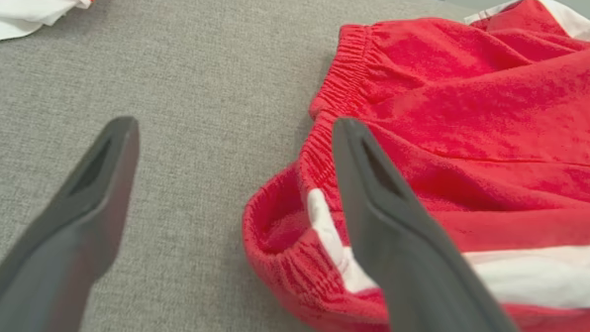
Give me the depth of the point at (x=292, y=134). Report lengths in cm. 24.1 centimeters.
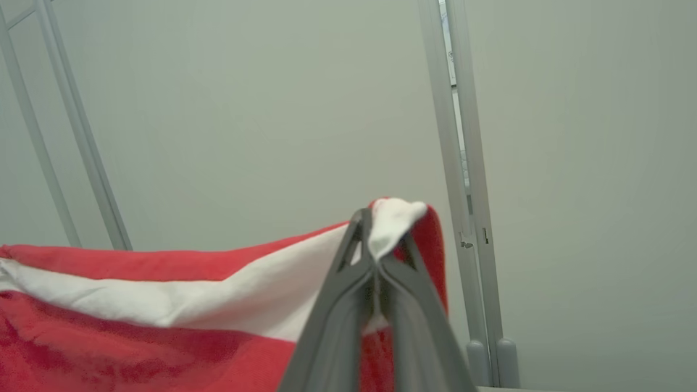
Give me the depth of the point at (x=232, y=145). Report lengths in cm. 83.6 centimeters.
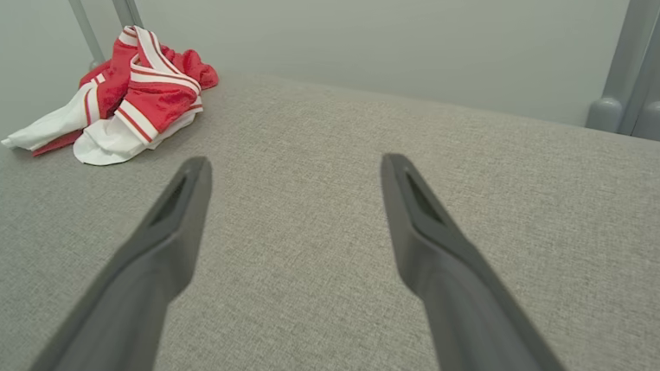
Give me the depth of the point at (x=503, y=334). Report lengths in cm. 7.0 centimeters.
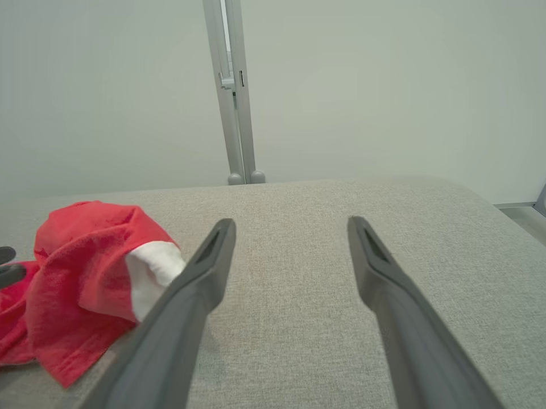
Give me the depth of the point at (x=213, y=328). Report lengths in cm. 23.0 centimeters.
